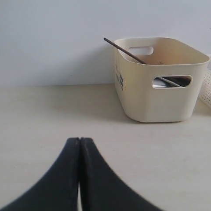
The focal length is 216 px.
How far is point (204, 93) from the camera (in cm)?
57.5
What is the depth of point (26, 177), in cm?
37.1
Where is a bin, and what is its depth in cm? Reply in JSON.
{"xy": [157, 94], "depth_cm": 46.0}
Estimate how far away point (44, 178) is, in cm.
7.6
